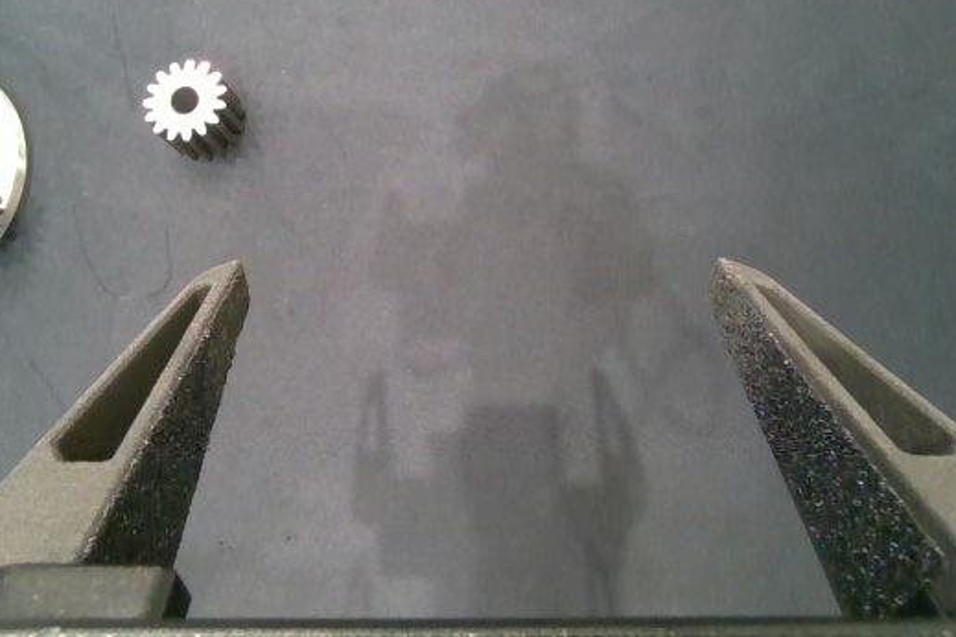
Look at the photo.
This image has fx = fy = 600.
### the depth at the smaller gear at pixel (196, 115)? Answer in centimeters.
It's roughly 28.9 cm from the lens.

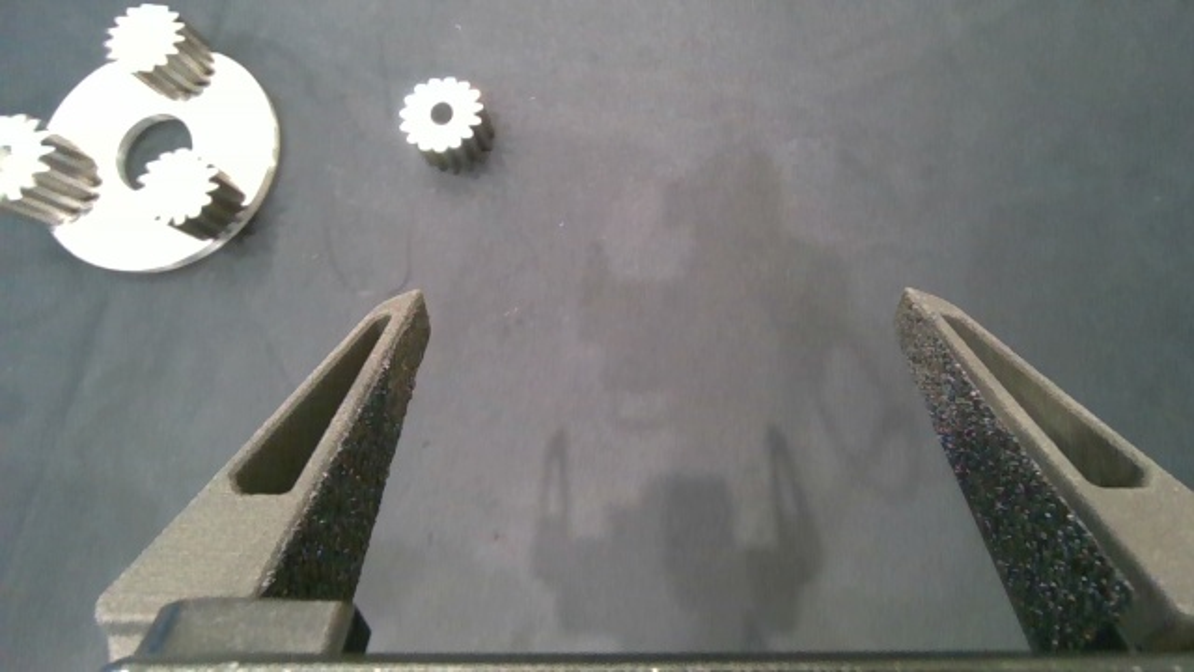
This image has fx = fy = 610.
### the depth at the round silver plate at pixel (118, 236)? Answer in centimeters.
It's roughly 33.1 cm from the lens.

